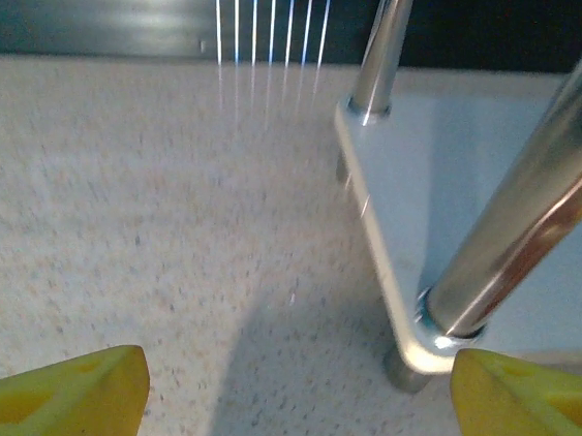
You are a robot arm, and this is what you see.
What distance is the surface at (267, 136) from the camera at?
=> 35.3 centimetres
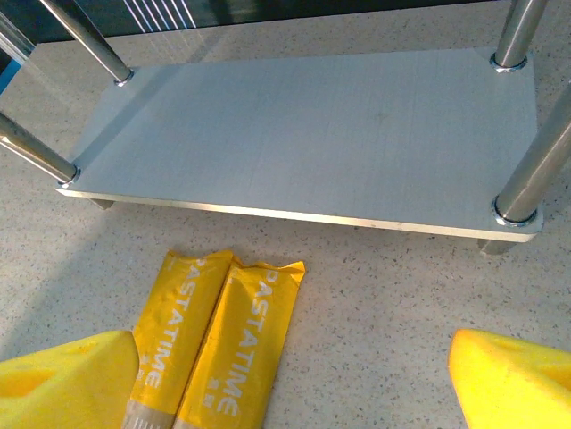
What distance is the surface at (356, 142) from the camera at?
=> 32.9 centimetres
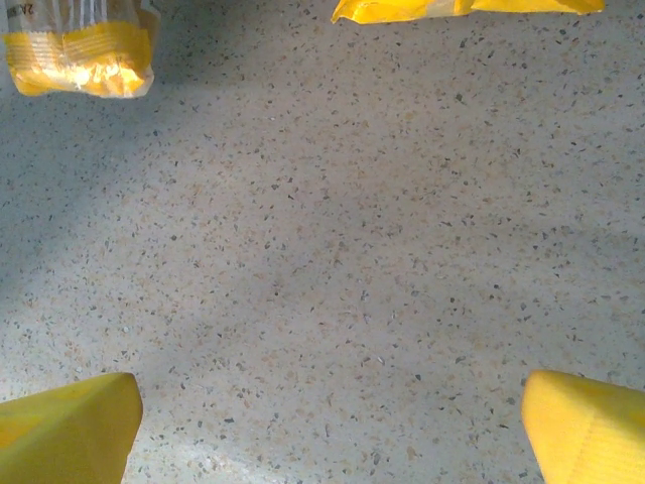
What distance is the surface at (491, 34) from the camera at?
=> 20.7 centimetres
